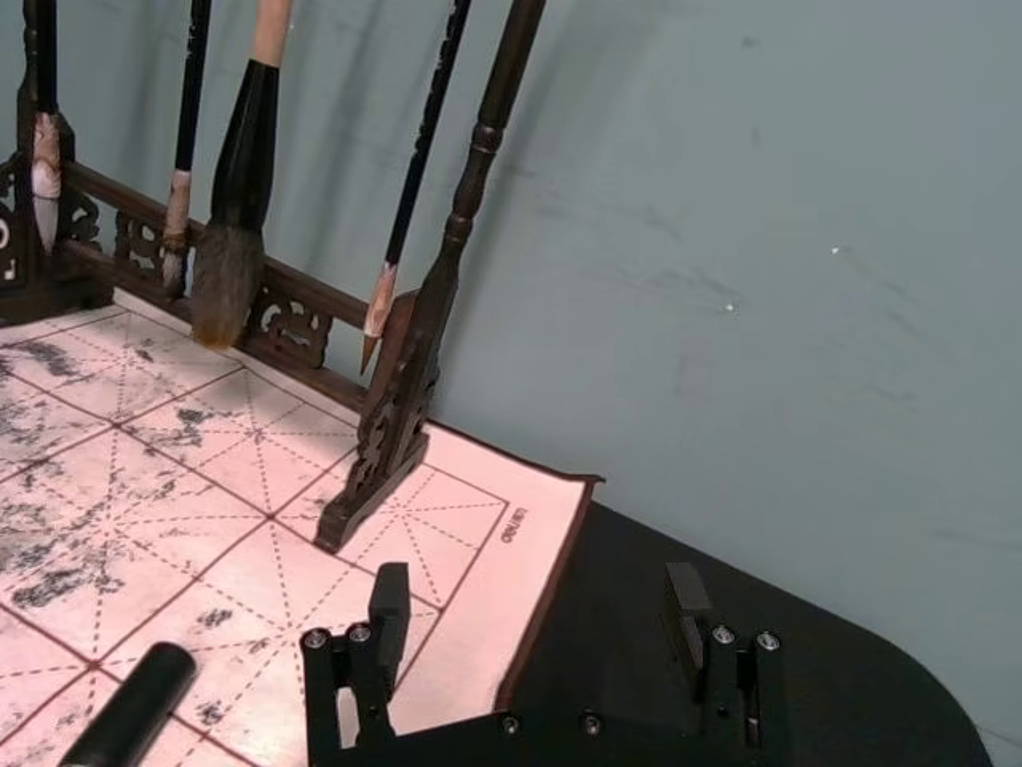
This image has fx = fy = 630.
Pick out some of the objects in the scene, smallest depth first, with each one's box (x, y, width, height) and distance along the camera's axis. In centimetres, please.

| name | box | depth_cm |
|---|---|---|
| black cylindrical stick | [59, 642, 137, 125] | 19.8 |
| black cylindrical stick | [176, 0, 35, 171] | 29.1 |
| calligraphy brush | [190, 0, 101, 348] | 29.2 |
| black cylindrical stick | [37, 0, 20, 115] | 29.9 |
| white calligraphy practice mat | [0, 291, 592, 476] | 30.4 |
| calligraphy brush | [161, 0, 50, 299] | 32.1 |
| wooden brush stand | [0, 0, 545, 553] | 32.8 |
| calligraphy brush | [32, 0, 30, 254] | 32.8 |

